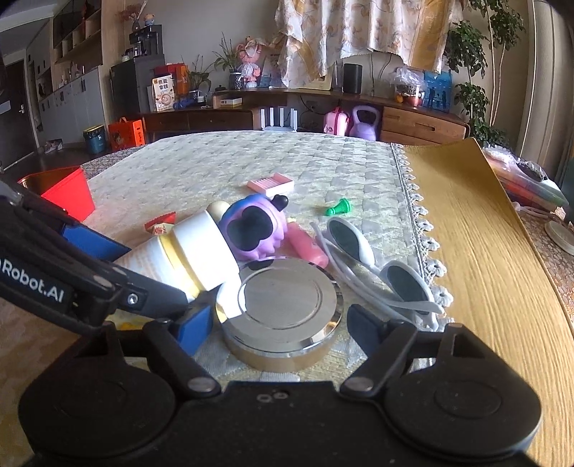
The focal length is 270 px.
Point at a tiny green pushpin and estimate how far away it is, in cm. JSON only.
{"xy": [343, 208], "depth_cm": 26.9}
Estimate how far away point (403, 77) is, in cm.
120.9
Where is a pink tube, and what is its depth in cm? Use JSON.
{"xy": [305, 247], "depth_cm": 20.6}
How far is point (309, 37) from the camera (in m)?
1.357
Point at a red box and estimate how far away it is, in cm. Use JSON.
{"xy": [64, 187], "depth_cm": 23.3}
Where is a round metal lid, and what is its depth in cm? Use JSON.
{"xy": [283, 304], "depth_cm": 13.3}
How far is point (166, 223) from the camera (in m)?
0.224
